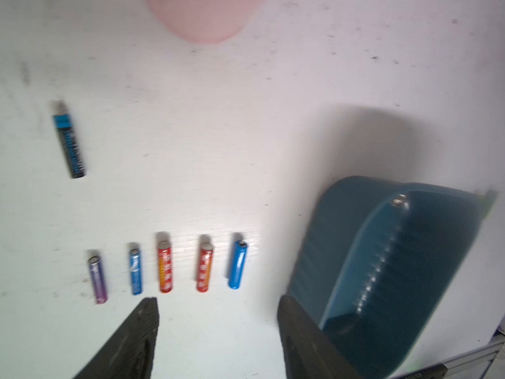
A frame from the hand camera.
Check: the purple battery seen at (96, 271) lies to the left of the end effector? (yes/no)
Yes.
how much do we shift the wrist sideways to center the fingers on the blue-capped battery seen at (237, 265)
16mm to the right.
Tell me how much farther the gripper must advance to line up with the purple battery seen at (96, 271).
Around 70mm.
